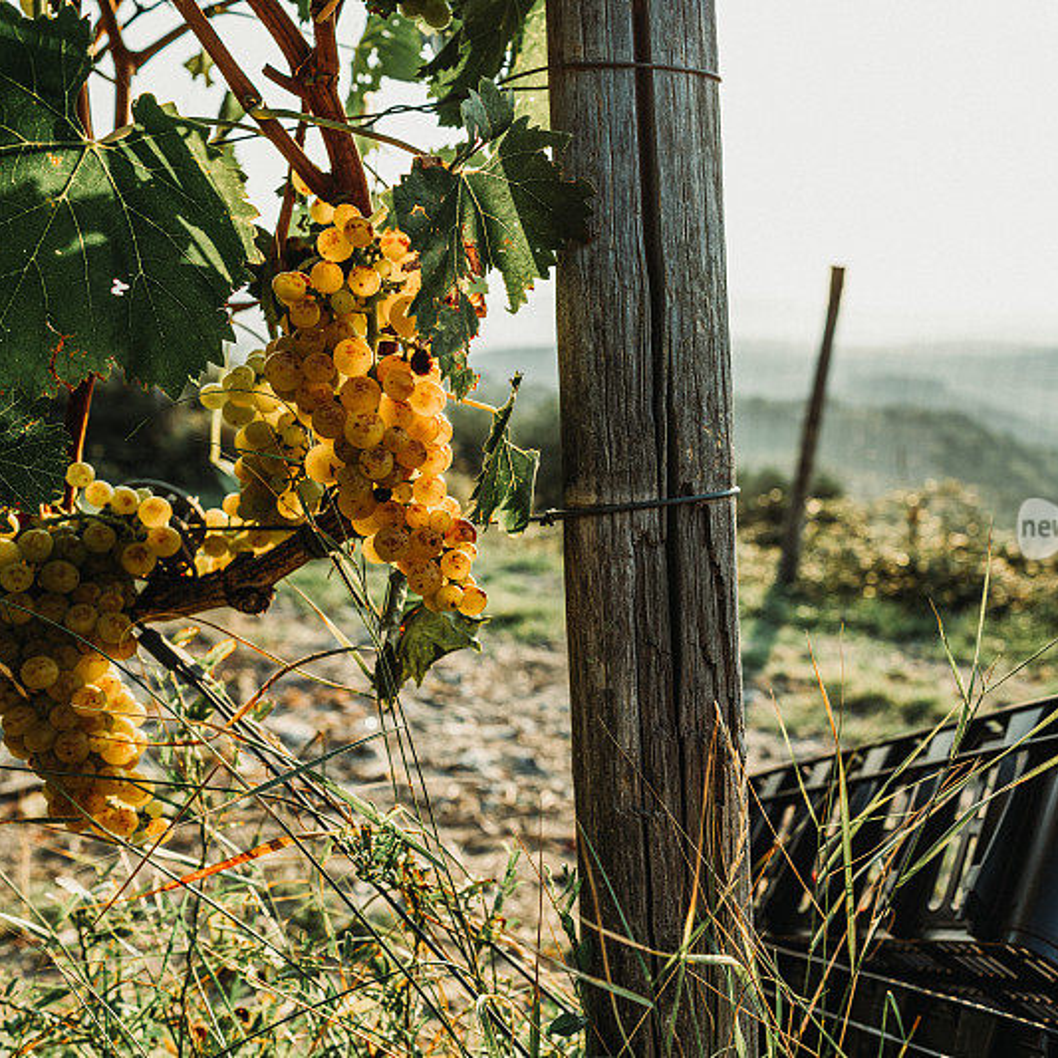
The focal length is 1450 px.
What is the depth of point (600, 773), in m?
0.781
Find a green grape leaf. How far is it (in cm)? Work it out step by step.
Position in the image: (487, 219)
Opposite edges: (431, 350), (529, 124)
Size in the image = √((529 − 431)² + (350 − 124)²) = 246 px
True size ≈ 12.5 cm
Distance from the camera = focal length × true size ÷ size in the image = 1450 × 12.5 ÷ 246 = 73.7 cm
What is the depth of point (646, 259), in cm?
76.9
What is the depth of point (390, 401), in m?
0.735
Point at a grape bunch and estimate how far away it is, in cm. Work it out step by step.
Position in the image: (352, 415)
Opposite edges: (312, 201), (427, 606)
Size in the image = √((427 − 312)² + (606 − 201)²) = 421 px
True size ≈ 21.4 cm
Distance from the camera = focal length × true size ÷ size in the image = 1450 × 21.4 ÷ 421 = 73.7 cm
